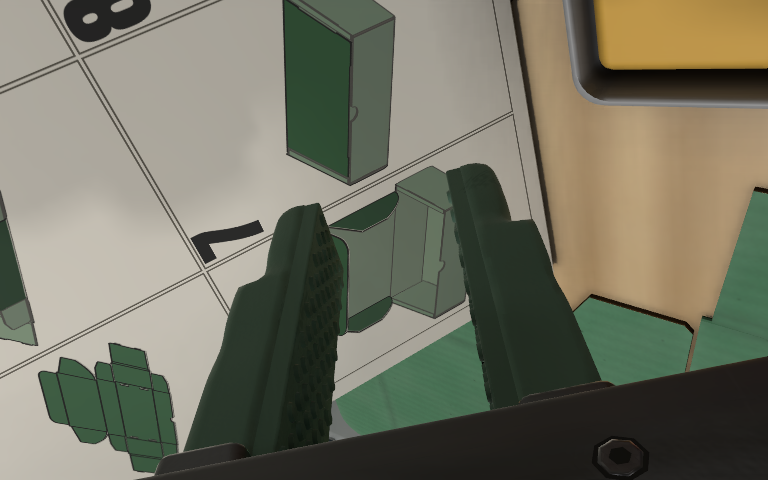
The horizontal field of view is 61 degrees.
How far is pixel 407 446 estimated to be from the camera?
6.4 cm

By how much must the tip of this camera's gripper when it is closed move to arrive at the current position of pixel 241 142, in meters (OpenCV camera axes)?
(-0.048, -0.028, 0.059)

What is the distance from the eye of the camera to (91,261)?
20.8 cm

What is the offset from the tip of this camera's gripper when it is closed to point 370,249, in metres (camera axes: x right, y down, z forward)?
(-0.007, 0.008, 0.101)

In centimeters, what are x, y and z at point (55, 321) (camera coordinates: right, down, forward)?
(-10.7, 2.7, 21.2)

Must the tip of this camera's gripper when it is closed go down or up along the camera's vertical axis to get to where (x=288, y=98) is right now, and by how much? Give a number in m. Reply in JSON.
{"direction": "up", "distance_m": 0.042}

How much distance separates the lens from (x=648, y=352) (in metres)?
0.31

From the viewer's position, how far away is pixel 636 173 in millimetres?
254

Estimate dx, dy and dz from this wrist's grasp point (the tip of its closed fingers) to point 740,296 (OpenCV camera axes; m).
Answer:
(0.141, 0.027, 0.108)

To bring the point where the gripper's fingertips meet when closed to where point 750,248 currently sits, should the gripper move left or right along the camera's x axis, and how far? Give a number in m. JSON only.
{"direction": "right", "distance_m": 0.136}

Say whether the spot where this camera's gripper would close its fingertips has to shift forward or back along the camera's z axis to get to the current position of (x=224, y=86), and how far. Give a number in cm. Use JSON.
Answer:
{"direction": "forward", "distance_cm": 4.8}

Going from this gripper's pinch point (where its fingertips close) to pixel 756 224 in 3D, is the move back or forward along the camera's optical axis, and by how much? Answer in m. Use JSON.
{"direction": "forward", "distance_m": 0.084}

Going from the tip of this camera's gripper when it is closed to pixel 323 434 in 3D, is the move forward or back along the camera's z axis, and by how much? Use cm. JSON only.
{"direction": "back", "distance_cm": 4.4}

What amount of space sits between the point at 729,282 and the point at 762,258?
19 millimetres

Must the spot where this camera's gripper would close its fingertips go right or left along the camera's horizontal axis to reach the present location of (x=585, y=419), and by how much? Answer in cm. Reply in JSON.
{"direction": "right", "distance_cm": 1.7}

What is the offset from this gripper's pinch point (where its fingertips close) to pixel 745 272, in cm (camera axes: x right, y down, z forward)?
(13.9, 1.7, 9.9)

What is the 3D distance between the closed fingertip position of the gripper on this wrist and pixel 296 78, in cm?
8.0

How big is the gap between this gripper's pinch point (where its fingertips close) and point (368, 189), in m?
0.09

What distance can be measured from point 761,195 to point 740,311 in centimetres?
6.0
